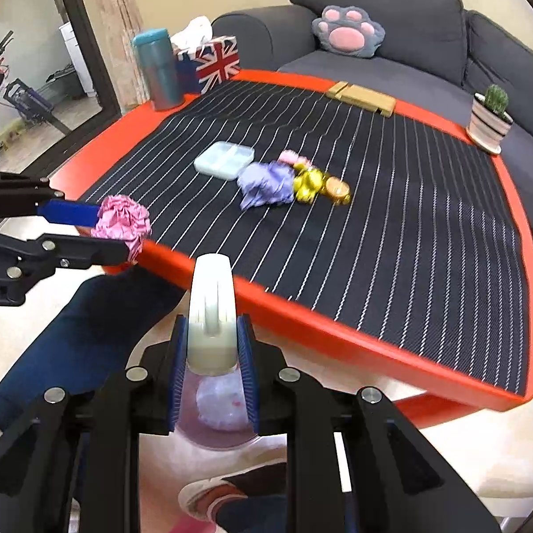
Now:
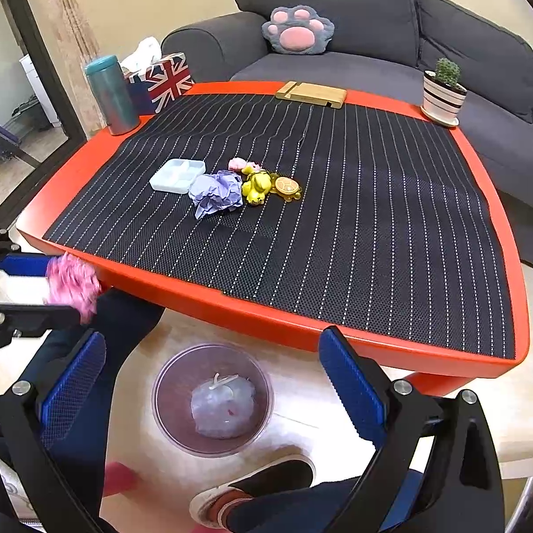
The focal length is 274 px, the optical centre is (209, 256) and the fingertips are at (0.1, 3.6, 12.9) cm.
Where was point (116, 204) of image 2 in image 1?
[156, 180]
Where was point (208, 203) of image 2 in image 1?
[257, 194]
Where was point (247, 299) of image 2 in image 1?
[289, 300]
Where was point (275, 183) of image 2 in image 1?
[326, 183]
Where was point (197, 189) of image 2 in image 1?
[249, 177]
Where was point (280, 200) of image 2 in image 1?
[328, 201]
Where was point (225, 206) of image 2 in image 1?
[274, 200]
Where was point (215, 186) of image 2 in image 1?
[268, 177]
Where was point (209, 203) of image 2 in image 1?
[258, 194]
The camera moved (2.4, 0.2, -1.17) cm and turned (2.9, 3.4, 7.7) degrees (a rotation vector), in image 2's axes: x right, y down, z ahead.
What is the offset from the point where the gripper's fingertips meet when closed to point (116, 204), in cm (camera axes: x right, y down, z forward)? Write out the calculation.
In image 1: (156, 180)
Lens distortion: too large to triangulate
Depth: about 33.5 cm
Right of the camera: about -12.1 cm
Down from the camera: about -6.8 cm
Offset = (right, down, depth) - fingertips = (-12.1, -6.8, 33.5) - (0.1, 3.6, 12.9) = (-12.2, -10.4, 20.6) cm
Between the fingers? no
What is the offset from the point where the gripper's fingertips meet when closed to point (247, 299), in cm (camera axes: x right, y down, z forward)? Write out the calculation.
In image 1: (289, 300)
Lens distortion: too large to triangulate
Depth: about 21.8 cm
Right of the camera = (x - centre x) * depth / focal length = (247 - 209) * 21.8 / 274 = 3.0 cm
Down from the camera = (y - centre y) * depth / focal length = (299 - 256) * 21.8 / 274 = 3.4 cm
Offset = (right, down, depth) - fingertips = (3.0, 3.4, 21.8) - (0.1, 3.6, 12.9) = (2.9, -0.2, 8.9) cm
Between the fingers? no
